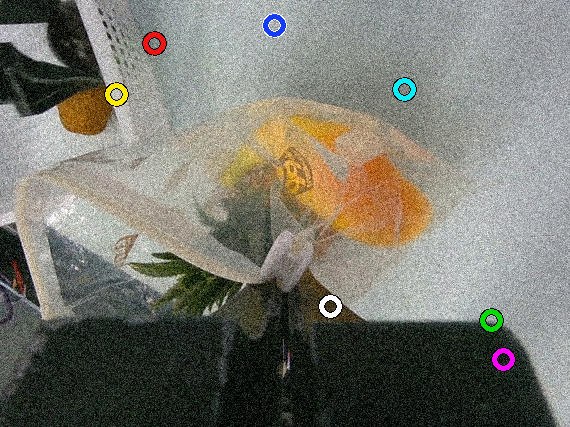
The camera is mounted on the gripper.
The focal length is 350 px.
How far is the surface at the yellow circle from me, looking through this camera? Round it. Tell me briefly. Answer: Depth: 12 inches.
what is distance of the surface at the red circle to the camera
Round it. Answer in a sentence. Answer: It's roughly 15 inches from the lens.
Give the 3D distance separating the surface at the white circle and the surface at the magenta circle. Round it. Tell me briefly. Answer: Around 2 inches.
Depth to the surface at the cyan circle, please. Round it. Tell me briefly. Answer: About 12 inches from the camera.
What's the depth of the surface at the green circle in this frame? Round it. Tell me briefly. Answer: 13 inches or so.
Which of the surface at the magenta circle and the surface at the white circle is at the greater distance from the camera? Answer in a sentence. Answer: The surface at the white circle, it's more distant.
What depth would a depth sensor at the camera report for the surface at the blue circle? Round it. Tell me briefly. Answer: 13 inches or so.
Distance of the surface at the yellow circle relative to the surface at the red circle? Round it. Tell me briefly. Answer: Roughly 5 inches in a straight line.
